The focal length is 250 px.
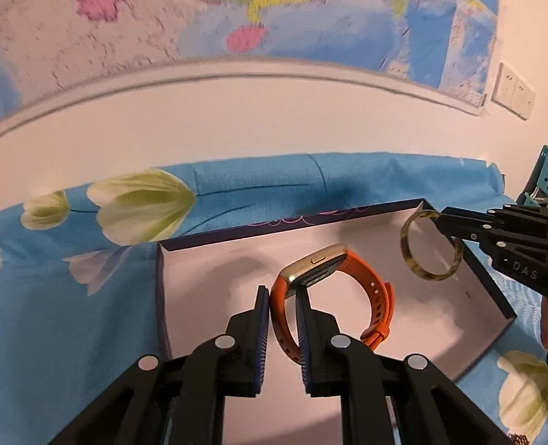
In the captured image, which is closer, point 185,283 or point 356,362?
point 356,362

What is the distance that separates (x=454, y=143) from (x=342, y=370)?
1.503 ft

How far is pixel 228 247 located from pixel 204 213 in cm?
7.6

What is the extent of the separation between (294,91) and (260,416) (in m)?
0.289

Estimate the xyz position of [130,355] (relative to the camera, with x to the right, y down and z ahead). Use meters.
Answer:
(-0.106, 0.097, 0.144)

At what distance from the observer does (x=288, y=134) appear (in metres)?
0.273

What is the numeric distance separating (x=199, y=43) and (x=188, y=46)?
1.0cm

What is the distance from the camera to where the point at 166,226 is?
27.0 centimetres

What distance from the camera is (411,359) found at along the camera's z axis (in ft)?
0.198

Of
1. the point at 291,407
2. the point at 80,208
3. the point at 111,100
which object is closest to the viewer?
the point at 291,407

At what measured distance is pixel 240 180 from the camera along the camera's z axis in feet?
0.886

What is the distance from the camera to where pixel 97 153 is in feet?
0.707

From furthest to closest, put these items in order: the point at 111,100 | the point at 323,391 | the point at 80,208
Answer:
the point at 80,208, the point at 111,100, the point at 323,391

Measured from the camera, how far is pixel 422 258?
9.38 inches

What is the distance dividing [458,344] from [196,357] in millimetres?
226

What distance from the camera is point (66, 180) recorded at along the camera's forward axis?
217 millimetres

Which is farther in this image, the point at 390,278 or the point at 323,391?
the point at 390,278

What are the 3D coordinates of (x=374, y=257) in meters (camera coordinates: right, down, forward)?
(0.100, 0.034, 0.234)

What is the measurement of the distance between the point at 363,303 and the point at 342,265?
8.5cm

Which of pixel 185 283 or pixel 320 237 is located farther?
pixel 320 237

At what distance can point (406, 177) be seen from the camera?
330 mm

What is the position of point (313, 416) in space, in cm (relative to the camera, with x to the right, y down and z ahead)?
(2.5, 12.8, 12.8)

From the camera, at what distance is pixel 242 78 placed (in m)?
0.217
